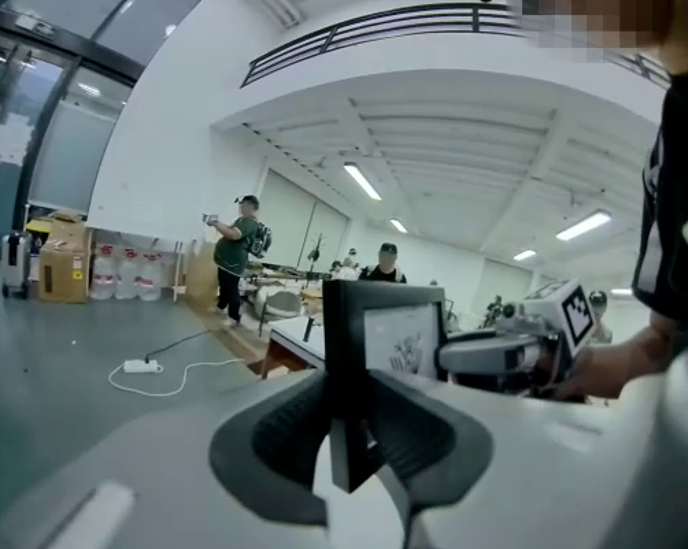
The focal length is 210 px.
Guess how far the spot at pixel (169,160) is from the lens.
79.6 inches

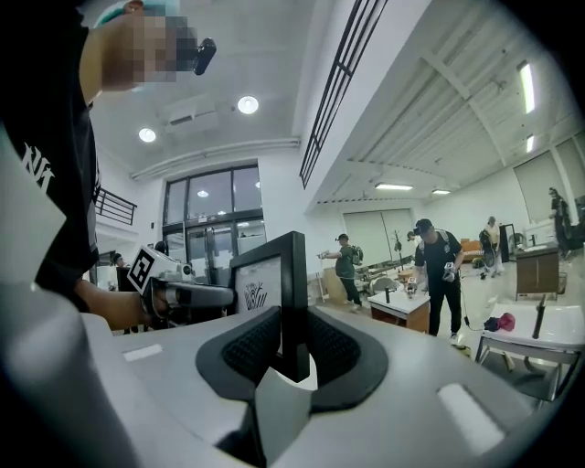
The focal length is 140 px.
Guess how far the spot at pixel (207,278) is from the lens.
145.8 inches

